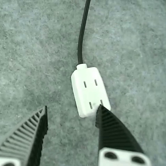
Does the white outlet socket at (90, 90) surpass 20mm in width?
yes

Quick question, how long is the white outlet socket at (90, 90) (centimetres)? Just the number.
5.4

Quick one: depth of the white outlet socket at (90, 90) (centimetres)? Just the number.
15.8

